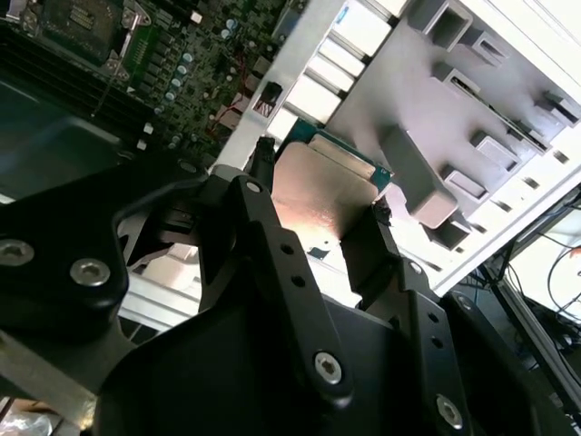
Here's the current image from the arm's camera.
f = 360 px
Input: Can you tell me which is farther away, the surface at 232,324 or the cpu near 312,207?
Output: Farther: the cpu near 312,207
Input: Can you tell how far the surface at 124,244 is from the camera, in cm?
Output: Approximately 8.8 centimeters.
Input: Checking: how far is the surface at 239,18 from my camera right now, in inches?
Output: Estimated at 12.2 inches.
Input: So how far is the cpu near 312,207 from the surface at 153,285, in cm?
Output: Looks like 44.3 centimeters.
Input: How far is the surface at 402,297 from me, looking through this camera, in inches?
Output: About 4.0 inches.
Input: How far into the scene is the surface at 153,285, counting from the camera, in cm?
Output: 52.4 centimeters, roughly.
